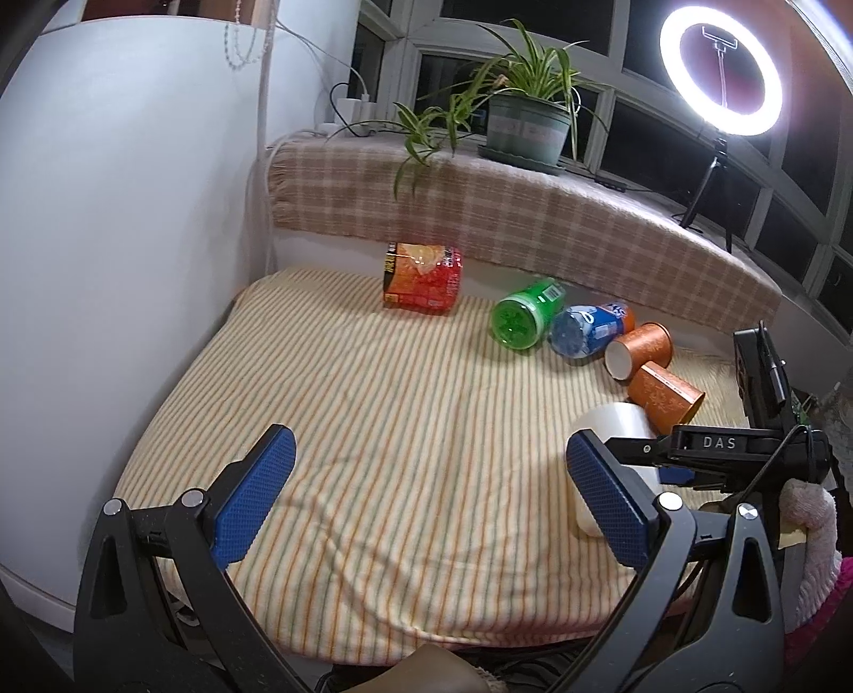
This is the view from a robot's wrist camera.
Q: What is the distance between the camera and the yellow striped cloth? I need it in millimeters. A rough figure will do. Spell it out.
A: Two hundred twenty millimetres
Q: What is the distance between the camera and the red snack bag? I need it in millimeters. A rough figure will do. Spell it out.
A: Three hundred ninety-eight millimetres
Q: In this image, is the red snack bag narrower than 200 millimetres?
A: Yes
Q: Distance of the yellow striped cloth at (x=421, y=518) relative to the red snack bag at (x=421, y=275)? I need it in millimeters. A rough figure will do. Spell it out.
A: Two hundred seventy-seven millimetres
